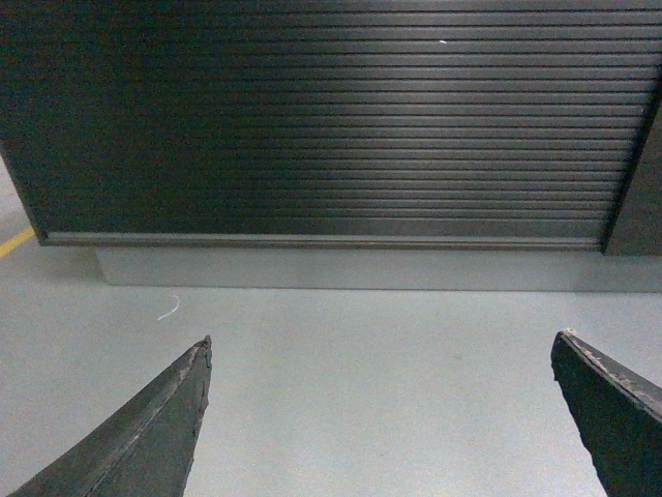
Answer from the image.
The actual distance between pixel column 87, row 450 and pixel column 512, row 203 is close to 94.5 centimetres.
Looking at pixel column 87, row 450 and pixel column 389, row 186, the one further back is pixel column 389, row 186.
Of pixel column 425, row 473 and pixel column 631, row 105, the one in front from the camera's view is pixel column 425, row 473.
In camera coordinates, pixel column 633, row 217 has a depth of 90.1 centimetres.
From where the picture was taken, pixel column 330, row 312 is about 102.2 centimetres away.
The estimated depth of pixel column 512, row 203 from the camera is 90.3 centimetres.
